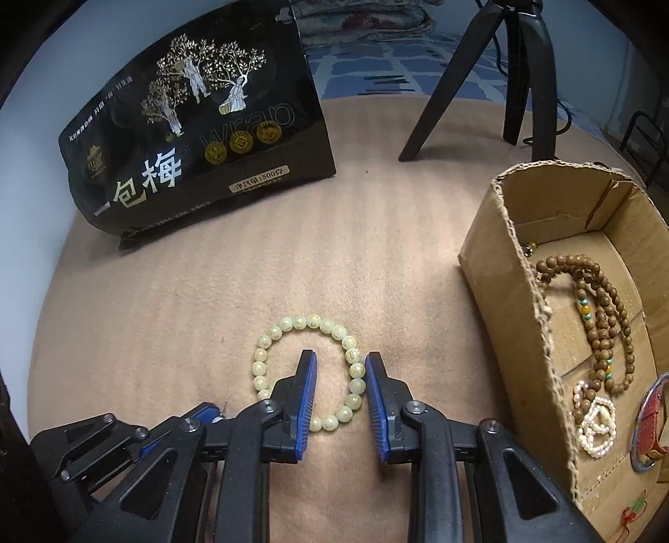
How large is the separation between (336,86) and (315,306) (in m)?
0.368

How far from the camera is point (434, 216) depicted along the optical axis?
15.5 centimetres

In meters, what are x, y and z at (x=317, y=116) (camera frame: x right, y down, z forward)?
(-0.012, -0.112, 0.139)

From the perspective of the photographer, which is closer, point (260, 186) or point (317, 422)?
point (317, 422)

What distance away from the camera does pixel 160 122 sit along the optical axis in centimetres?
12.1

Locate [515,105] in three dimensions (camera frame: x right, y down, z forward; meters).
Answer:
(0.156, -0.161, 0.138)

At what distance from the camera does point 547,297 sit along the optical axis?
0.109 meters

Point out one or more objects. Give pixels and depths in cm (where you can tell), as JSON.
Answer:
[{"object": "white pearl bracelet", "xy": [596, 426]}, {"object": "pale green bead bracelet", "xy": [289, 323]}, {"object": "brown bead necklace", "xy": [602, 301]}, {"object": "red-strapped watch", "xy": [652, 422]}, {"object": "cardboard box", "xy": [502, 272], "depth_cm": 8.0}]

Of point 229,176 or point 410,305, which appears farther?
point 229,176

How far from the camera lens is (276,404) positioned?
81 millimetres

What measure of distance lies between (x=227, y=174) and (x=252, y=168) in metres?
0.019

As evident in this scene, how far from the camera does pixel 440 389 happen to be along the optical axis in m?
0.110

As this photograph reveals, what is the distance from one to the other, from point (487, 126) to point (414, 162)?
0.124 metres

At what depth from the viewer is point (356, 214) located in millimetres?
166

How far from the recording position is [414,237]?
0.492 feet

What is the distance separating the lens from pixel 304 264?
0.507 feet

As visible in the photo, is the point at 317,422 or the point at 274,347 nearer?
the point at 317,422

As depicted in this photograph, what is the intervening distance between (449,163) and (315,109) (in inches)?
4.50
